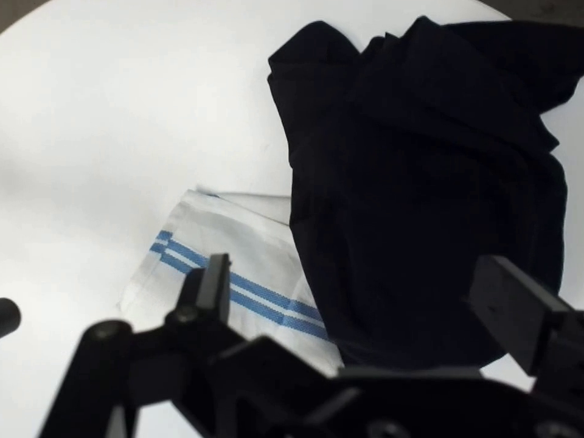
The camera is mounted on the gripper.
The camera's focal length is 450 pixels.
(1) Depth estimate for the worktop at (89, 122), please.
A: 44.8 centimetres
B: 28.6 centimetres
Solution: A
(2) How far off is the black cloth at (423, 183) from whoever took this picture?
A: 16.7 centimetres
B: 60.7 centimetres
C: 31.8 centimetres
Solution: C
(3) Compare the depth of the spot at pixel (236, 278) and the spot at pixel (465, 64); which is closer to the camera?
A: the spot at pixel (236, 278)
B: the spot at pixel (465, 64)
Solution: B
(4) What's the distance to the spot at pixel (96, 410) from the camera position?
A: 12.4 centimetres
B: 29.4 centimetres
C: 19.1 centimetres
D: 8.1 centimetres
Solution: D
